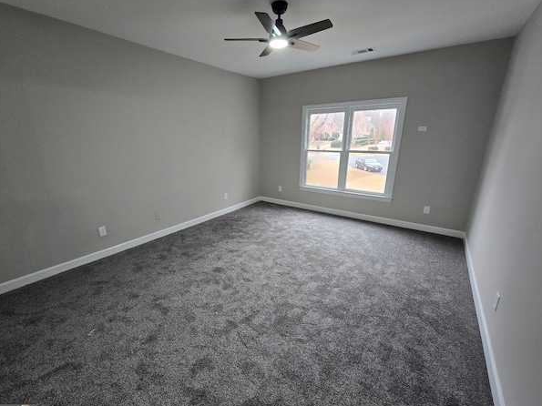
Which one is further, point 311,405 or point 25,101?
point 25,101

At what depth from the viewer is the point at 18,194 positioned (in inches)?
89.4

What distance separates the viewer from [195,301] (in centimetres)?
221

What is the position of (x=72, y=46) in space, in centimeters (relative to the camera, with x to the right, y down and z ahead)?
(-207, -162, 245)

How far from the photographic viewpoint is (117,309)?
209 centimetres

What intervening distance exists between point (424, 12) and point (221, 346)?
339 centimetres

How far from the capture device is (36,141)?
2.32 meters

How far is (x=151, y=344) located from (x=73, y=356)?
0.52 metres

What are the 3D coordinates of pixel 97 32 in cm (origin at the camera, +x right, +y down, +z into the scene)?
(-192, -189, 262)

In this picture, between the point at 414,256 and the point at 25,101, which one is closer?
the point at 25,101

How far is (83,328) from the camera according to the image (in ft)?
6.14

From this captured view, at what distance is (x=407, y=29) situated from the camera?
2.70m

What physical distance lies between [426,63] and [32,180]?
5009 mm

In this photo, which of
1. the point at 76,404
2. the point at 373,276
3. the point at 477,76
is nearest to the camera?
the point at 76,404

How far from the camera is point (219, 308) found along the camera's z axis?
2.13 m

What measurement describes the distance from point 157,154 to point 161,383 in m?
2.84

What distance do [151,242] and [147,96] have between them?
202 cm

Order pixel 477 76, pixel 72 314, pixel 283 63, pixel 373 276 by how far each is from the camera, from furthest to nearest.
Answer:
pixel 283 63 → pixel 477 76 → pixel 373 276 → pixel 72 314

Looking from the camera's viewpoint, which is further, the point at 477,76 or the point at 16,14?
the point at 477,76

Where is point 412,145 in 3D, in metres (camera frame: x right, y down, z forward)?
(2.16, -0.89, 3.79)

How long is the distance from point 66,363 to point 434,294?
123 inches

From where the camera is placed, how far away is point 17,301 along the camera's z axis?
2.15m

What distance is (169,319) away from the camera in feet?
6.53
